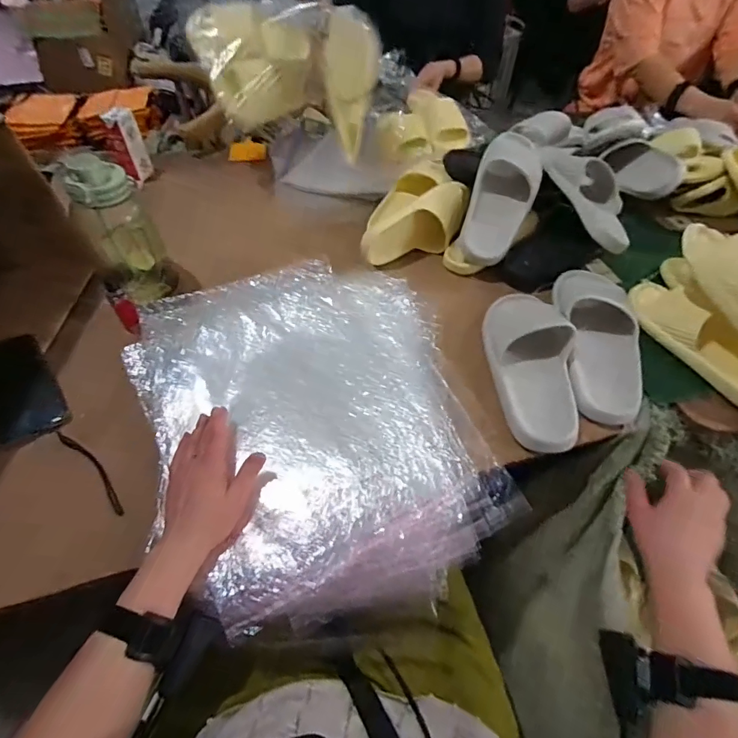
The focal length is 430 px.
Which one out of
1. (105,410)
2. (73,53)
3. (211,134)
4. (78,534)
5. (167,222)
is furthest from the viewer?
(73,53)

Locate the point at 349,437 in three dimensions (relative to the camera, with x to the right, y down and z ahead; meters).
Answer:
(-0.024, 0.084, 0.538)

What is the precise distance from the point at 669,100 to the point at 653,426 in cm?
110.8

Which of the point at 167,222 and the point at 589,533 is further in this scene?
the point at 167,222

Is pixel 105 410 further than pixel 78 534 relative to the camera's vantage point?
Yes

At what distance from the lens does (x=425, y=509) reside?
487 millimetres

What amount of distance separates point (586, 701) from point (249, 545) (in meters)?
0.456

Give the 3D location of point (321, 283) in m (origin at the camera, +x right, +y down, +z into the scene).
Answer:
(-0.076, -0.135, 0.692)

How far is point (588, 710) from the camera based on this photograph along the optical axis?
0.528m

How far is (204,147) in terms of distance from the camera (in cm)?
119.7

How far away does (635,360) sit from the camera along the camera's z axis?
0.636 m

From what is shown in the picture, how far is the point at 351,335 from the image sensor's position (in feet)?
2.126

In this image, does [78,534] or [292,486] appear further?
[78,534]

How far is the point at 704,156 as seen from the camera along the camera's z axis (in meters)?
0.855

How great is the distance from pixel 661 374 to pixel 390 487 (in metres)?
0.492

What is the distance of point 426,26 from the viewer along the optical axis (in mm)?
1222

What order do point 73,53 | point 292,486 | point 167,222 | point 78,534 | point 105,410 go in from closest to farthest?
point 292,486
point 78,534
point 105,410
point 167,222
point 73,53

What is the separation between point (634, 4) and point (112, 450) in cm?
166.6

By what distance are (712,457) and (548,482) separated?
0.736ft

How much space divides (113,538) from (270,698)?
1.003 feet

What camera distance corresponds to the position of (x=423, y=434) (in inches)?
21.02

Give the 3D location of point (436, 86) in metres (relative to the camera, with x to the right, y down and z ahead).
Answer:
(0.183, -0.767, 1.178)

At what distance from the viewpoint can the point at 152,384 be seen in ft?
1.860
